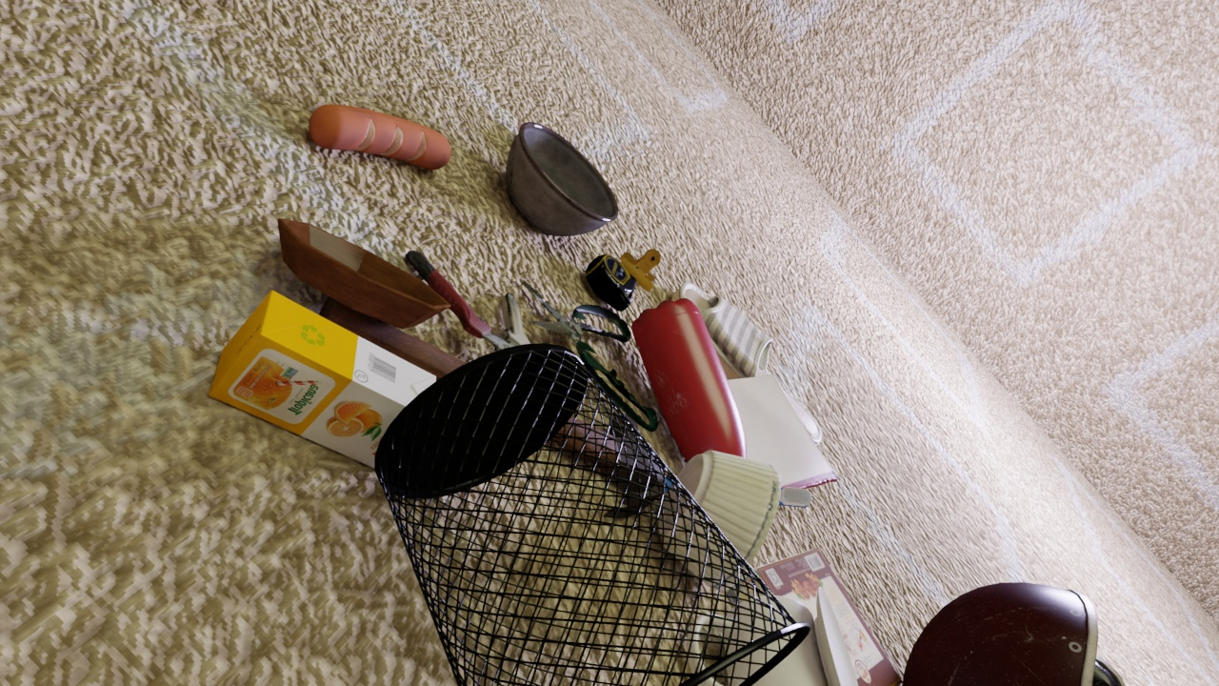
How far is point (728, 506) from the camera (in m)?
0.705
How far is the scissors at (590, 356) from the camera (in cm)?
86.1
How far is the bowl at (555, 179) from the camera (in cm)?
98.4
